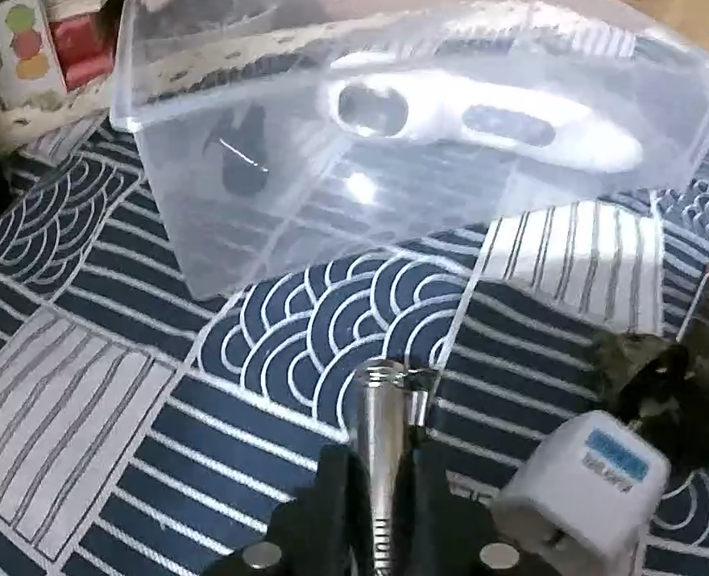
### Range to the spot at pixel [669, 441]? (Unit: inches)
~4.4 inches

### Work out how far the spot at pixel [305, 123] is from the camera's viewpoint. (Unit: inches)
~5.0 inches

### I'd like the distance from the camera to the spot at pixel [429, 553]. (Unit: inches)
~3.0 inches

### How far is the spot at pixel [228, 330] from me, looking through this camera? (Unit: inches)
~6.0 inches

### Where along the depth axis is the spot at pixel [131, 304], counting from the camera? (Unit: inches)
~6.3 inches

